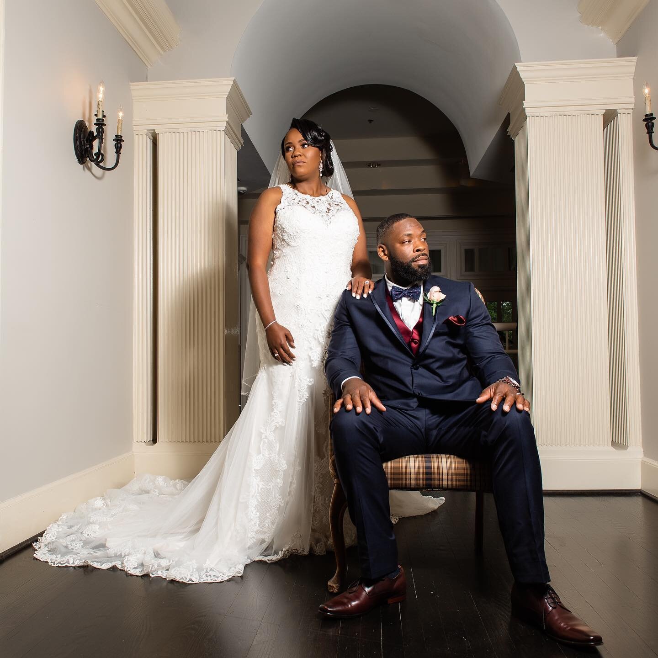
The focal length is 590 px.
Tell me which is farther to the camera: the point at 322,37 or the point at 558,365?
the point at 322,37

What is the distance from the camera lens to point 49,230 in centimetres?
308

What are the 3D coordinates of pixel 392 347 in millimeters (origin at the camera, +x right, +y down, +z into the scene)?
(267, 76, 2455)

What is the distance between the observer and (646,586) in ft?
7.20

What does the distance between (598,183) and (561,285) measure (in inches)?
29.6

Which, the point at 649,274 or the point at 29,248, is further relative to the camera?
the point at 649,274

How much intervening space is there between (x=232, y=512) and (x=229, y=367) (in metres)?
1.77

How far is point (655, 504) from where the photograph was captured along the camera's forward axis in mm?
3537

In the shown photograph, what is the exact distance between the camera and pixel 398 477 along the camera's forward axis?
222 centimetres

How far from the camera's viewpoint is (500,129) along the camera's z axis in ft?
15.9

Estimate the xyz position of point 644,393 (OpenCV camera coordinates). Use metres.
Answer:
(2.09, 0.42, 3.87)

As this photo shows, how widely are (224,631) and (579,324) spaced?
310cm

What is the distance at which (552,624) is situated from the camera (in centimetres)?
177

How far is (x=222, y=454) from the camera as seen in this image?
290cm

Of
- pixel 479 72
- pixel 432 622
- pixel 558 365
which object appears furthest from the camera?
pixel 479 72

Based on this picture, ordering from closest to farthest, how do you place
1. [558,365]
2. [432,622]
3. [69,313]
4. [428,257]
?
[432,622]
[428,257]
[69,313]
[558,365]

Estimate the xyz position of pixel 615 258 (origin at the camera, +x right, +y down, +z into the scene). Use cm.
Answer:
(199, -49, 408)

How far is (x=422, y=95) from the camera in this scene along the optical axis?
643 centimetres

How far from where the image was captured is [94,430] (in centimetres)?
357

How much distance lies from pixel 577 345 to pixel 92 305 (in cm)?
317

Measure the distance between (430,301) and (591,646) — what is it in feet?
4.39

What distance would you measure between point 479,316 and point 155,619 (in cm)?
168

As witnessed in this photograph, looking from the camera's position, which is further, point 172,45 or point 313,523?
point 172,45
